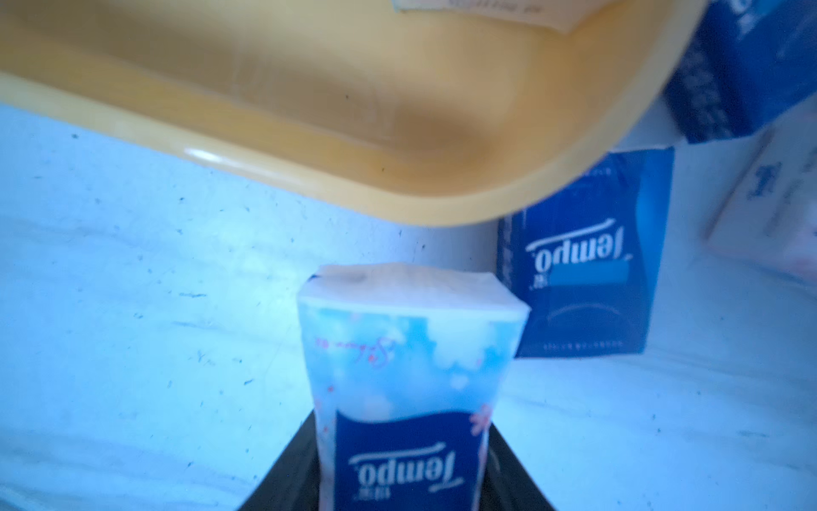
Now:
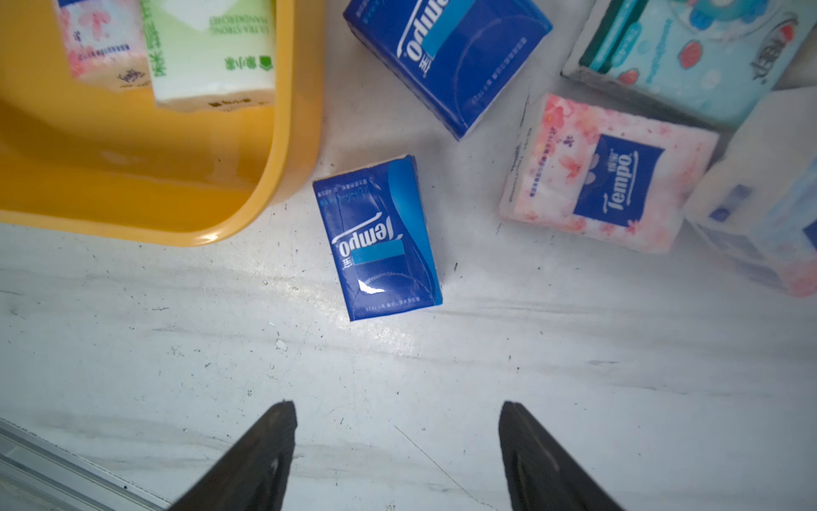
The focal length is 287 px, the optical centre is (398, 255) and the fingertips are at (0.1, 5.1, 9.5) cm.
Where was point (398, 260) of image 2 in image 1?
[613, 288]
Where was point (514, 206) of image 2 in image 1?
[785, 244]
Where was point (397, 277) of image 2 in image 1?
[603, 310]
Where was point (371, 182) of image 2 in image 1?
[616, 175]
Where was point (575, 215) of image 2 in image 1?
out of view
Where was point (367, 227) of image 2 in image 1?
[588, 236]
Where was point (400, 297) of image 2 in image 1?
[596, 337]
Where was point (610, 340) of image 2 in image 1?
[769, 410]
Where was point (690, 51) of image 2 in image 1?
out of view
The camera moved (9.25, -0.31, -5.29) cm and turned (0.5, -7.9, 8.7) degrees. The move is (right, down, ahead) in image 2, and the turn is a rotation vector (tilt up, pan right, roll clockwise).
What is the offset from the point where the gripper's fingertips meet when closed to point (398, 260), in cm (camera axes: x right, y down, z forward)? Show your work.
Match in image 1: (613, 288)
Lens distortion: small
Without the rotation = (613, 288) rotated by (-0.5, 7.9, -8.7) degrees = (686, 255)
Disparity in x = 686 - 398 = 288 px
Pixels from centre = 686 - 398 = 288 px
Depth = (focal length * move right - pixels from centre * move ahead) / disparity = (287 * 9.25 - 288 * (-5.29)) / 288 = (2654.75 - (-1523.52)) / 288 = 4178.27 / 288 = 14.5 cm
Right of the camera = (x - centre x) * depth / focal length = (398 - 398) * 14.5 / 287 = 0.0 cm
Down from the camera = (y - centre y) * depth / focal length = (260 - 255) * 14.5 / 287 = 0.3 cm
From the fingertips = (right, down, depth) - fingertips = (0.0, 0.3, 14.5) - (0.1, 5.1, 9.5) = (-0.1, -4.8, 5.0) cm
Is that point where the fingertips would close? no
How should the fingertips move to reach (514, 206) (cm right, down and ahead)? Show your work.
Match in image 1: (785, 244)
Lens distortion: small
Without the rotation = (785, 244) rotated by (-0.5, 7.9, -8.7) degrees = (914, 168)
Disparity in x = 914 - 514 = 400 px
Pixels from centre = 914 - 398 = 516 px
Depth = (focal length * move right - pixels from centre * move ahead) / disparity = (287 * 9.25 - 516 * (-5.29)) / 400 = (2654.75 - (-2729.64)) / 400 = 5384.39 / 400 = 13.5 cm
Right of the camera ≈ 5.4 cm
Down from the camera ≈ -2.1 cm
From the fingertips = (right, down, depth) - fingertips = (5.4, -2.1, 13.5) - (0.1, 5.1, 9.5) = (5.3, -7.2, 4.0) cm
Is that point where the fingertips would close? no
